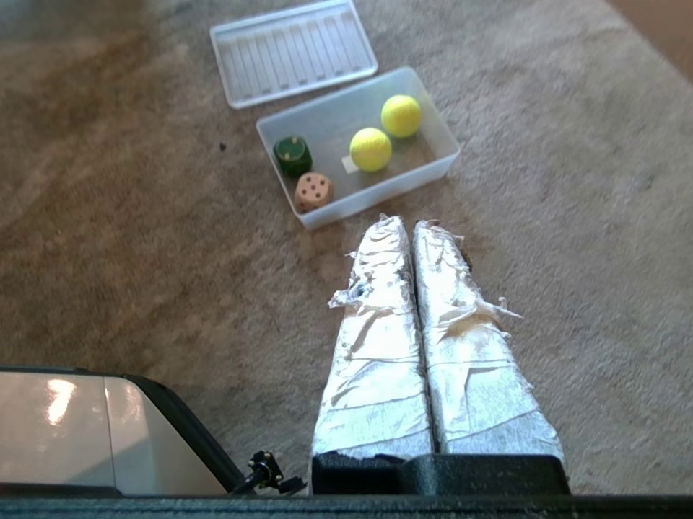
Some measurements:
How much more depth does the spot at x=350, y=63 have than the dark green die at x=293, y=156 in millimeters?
Around 116 mm.
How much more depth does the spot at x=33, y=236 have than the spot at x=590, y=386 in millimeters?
Around 105 mm.
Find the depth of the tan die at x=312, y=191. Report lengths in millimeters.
Around 696 mm.
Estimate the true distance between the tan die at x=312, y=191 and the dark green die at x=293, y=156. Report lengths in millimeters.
Around 68 mm.
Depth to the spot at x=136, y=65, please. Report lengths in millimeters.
Around 854 mm.
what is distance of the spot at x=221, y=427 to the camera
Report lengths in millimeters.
Around 643 mm.
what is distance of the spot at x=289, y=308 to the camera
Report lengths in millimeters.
Around 693 mm.
